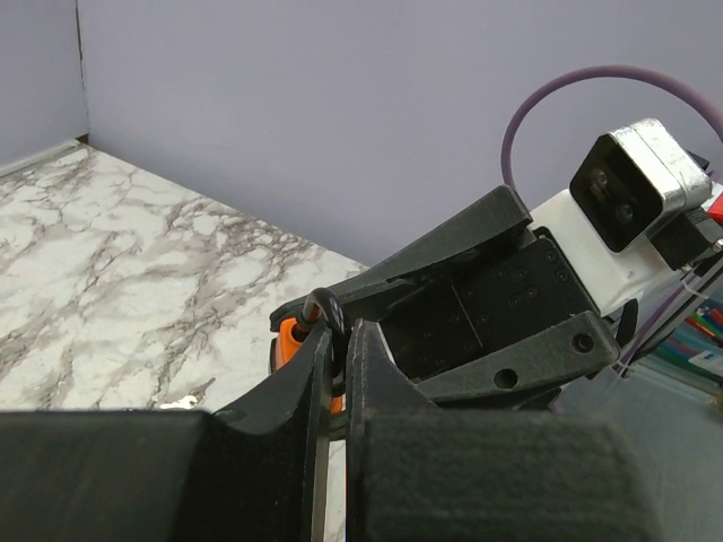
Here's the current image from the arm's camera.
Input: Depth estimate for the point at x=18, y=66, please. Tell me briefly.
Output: 63.8 cm.
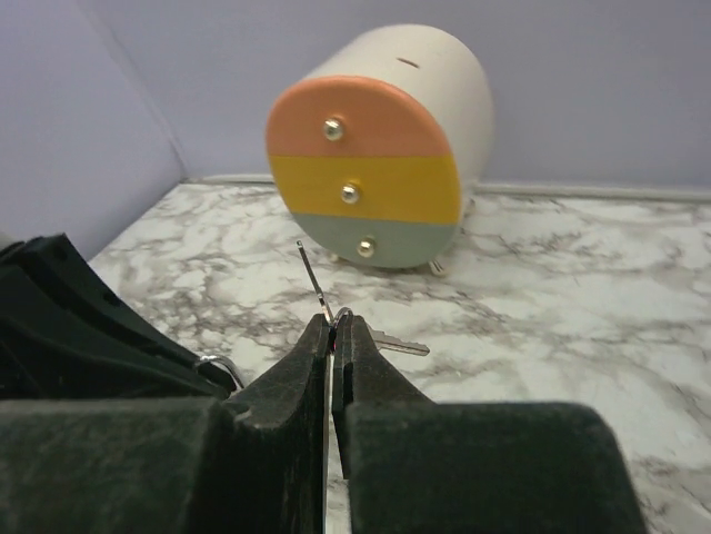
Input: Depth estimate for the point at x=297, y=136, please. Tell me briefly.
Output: 46.5 cm.
